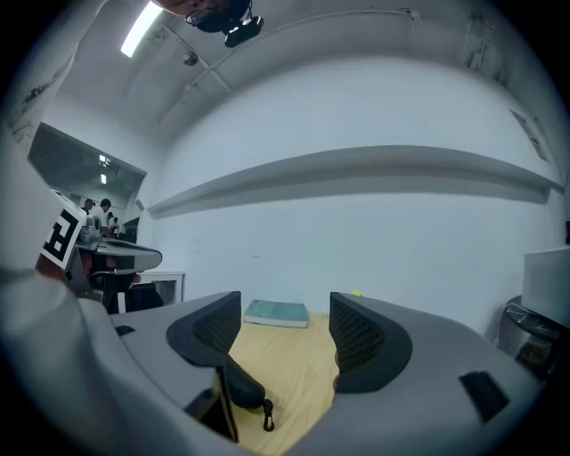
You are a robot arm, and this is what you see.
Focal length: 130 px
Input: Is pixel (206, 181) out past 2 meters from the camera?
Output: no
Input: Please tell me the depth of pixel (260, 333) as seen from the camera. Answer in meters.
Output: Roughly 0.387 meters from the viewpoint.
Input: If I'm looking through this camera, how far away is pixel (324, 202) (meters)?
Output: Looks like 0.699 meters.
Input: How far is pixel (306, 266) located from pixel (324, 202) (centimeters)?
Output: About 35.2 centimeters.
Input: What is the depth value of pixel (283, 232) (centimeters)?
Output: Close to 75.9 centimeters.
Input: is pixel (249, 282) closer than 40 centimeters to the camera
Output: no
